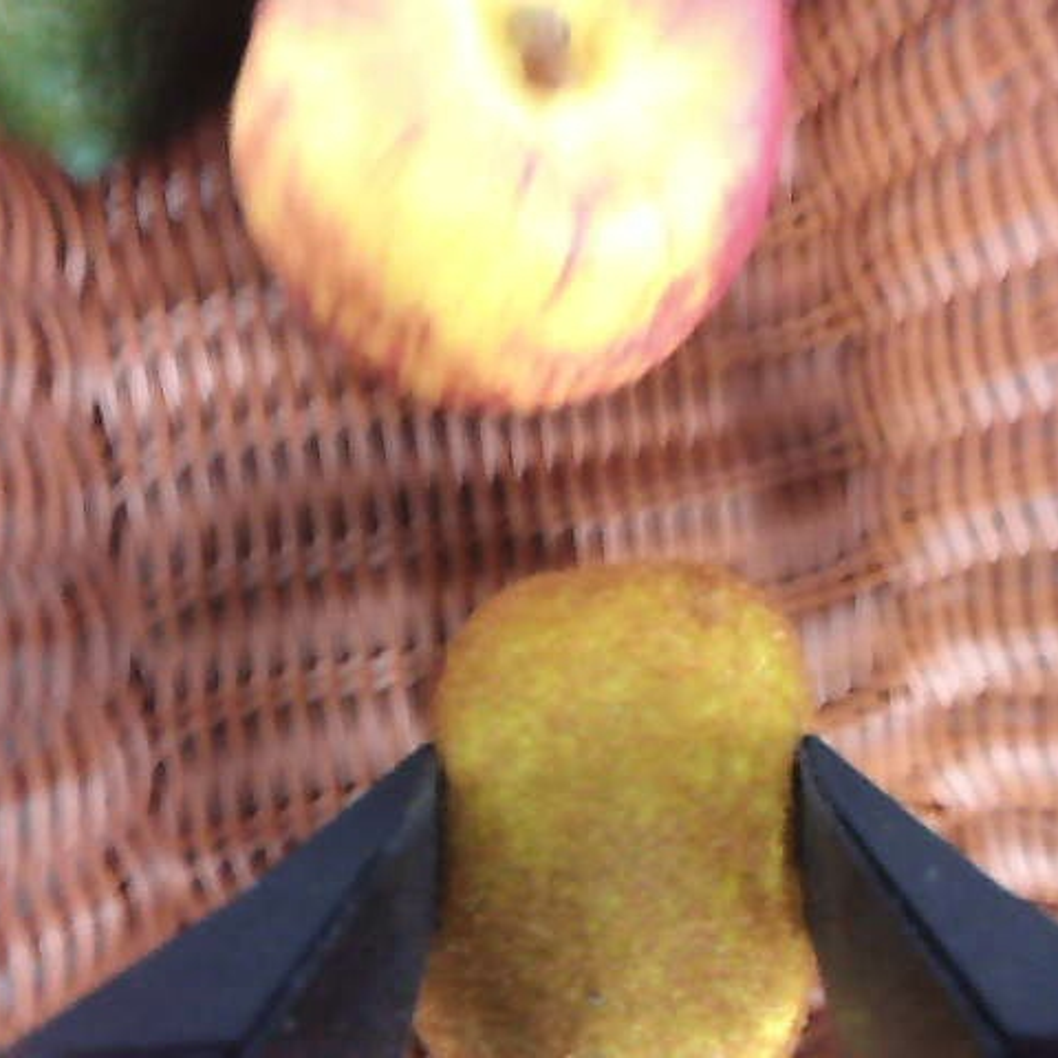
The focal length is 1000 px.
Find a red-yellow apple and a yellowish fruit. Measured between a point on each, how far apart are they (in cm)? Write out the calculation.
Red-yellow apple: at (505, 177), depth ≈ 11.1 cm
Yellowish fruit: at (618, 882), depth ≈ 11.0 cm
Gap in the image plane ≈ 7.9 cm
Depth gap = 11.1 - 11.0 = 0.1 cm
Distance = √(gap in the image plane² + depth gap²) = √(7.9² + 0.1²) = 7.9 cm
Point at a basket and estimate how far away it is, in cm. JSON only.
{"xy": [1006, 554], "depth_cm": 16.0}
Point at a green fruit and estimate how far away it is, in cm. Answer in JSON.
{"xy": [56, 65], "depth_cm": 13.3}
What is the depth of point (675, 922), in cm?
11.0
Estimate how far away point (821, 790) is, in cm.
10.6
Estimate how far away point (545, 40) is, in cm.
11.2
